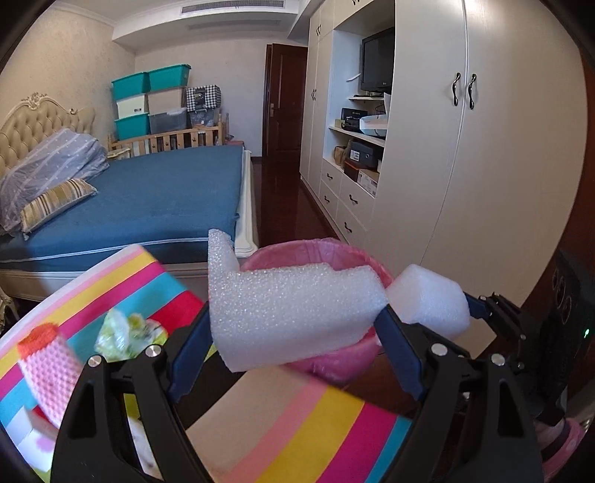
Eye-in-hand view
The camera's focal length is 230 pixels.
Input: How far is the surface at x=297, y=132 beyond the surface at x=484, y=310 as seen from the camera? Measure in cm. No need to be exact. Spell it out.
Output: Three hundred twenty-eight centimetres
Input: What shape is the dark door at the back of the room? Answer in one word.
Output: Rectangular
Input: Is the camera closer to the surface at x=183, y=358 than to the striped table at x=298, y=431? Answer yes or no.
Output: Yes
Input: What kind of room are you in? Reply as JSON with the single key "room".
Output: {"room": "bedroom"}
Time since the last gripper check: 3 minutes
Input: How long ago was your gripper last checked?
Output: 3 minutes ago
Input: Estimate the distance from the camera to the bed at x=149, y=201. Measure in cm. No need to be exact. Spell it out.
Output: Eighty-six centimetres
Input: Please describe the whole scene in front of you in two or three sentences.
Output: My gripper is holding a piece of white foam above a surface with colourful stripes, with a pink-lined bin just behind it. Further back there is a bed with a blue cover on the left and tall white cupboards with shelves on the right. Storage bins are stacked near the far wall, close to a dark wooden door.
